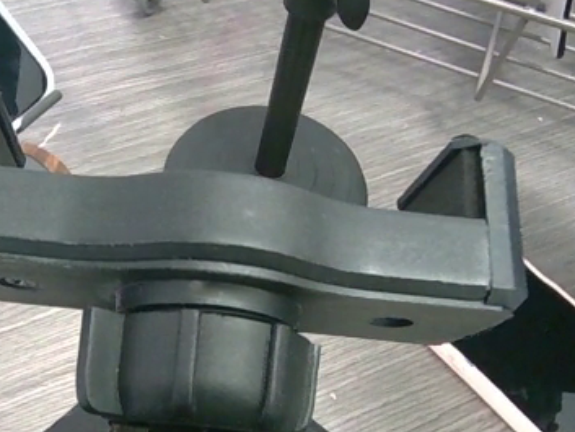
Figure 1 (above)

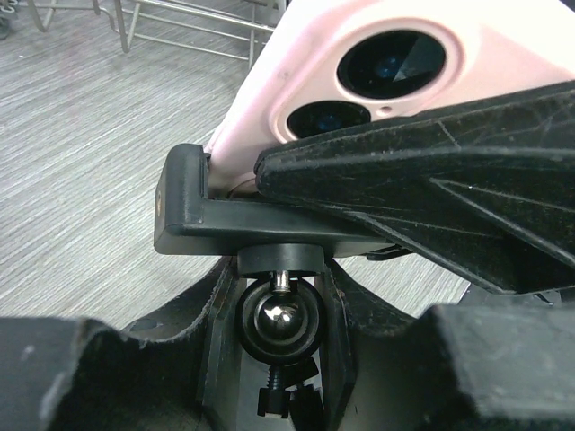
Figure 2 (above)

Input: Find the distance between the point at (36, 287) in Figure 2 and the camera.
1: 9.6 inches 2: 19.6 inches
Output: 1
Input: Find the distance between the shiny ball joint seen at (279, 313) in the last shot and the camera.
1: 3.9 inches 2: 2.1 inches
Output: 1
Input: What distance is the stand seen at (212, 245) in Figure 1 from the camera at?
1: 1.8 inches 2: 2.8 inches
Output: 2
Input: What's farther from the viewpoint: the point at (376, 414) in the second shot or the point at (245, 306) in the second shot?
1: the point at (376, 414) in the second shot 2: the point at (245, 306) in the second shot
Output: 2
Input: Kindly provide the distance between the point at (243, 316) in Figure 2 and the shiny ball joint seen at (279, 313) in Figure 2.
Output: 0.4 inches
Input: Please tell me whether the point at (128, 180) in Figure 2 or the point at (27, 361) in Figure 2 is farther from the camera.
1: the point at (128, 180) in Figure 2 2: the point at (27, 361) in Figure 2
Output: 1
